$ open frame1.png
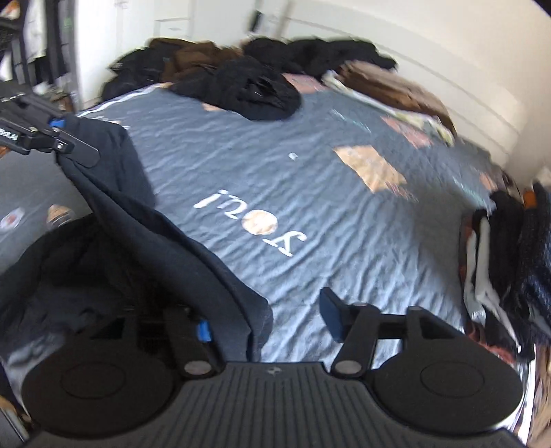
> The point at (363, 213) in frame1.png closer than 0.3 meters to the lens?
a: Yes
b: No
b
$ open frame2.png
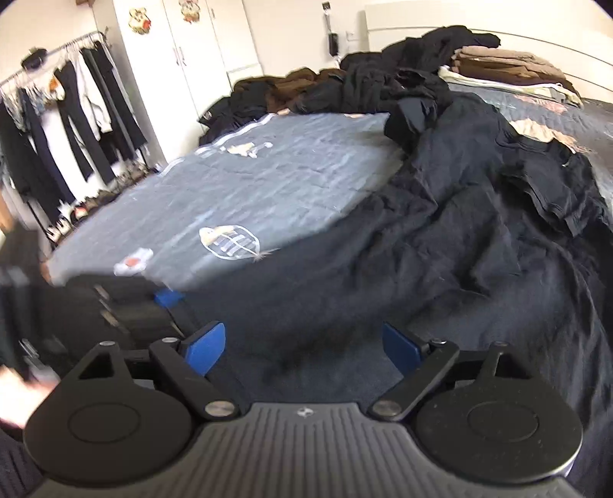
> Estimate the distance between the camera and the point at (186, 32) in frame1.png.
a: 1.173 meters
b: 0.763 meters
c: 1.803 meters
c
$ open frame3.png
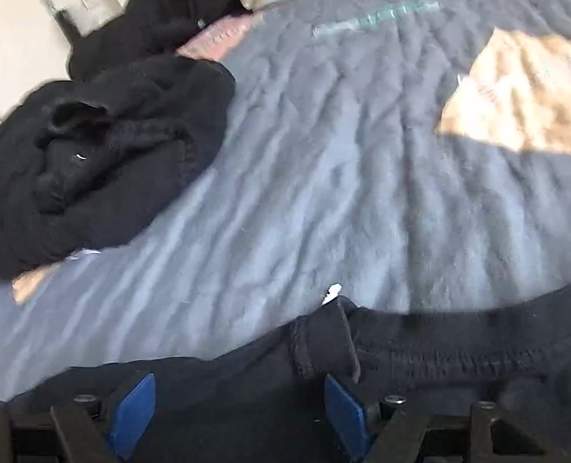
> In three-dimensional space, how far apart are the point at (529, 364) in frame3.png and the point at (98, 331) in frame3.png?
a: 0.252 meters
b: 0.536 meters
a
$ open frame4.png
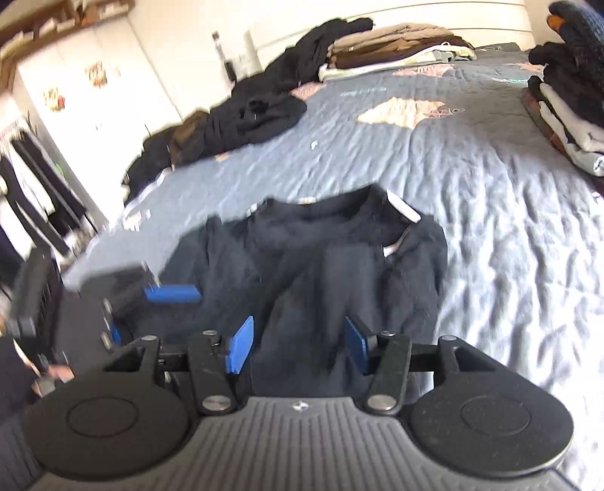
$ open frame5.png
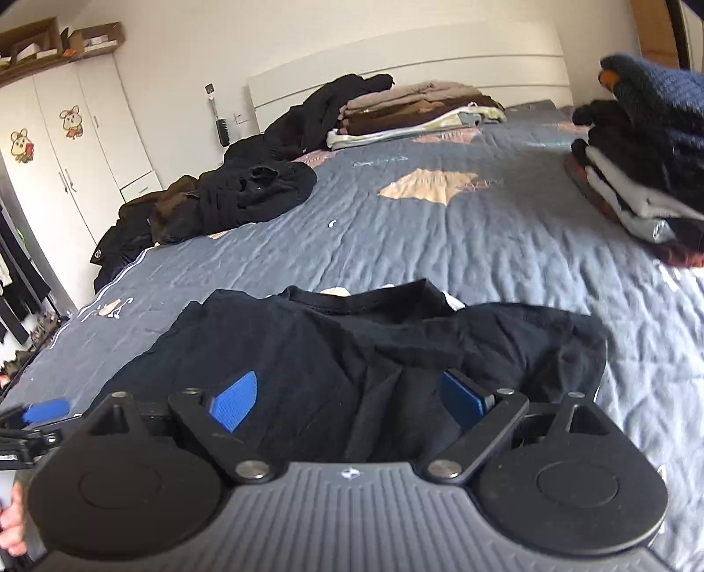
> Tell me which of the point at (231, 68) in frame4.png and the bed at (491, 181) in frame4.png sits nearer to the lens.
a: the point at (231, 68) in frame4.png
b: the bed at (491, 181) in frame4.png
b
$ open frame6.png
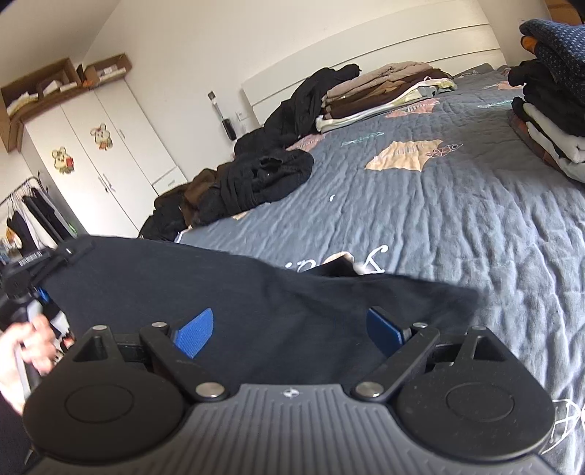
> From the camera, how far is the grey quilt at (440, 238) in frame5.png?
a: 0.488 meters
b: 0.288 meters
a
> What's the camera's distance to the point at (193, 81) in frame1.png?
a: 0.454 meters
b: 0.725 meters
b
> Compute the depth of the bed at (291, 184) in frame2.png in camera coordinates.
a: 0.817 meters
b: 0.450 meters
b
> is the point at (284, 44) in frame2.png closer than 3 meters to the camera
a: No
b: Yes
b
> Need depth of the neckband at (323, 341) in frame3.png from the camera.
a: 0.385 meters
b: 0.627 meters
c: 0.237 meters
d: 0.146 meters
d
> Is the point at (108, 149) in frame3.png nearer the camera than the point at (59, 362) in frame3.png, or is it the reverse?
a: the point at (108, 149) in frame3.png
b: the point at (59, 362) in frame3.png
b
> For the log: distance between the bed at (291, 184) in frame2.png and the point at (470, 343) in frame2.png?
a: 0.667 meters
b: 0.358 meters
b
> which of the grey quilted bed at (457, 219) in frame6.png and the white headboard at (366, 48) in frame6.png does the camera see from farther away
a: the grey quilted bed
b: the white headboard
b
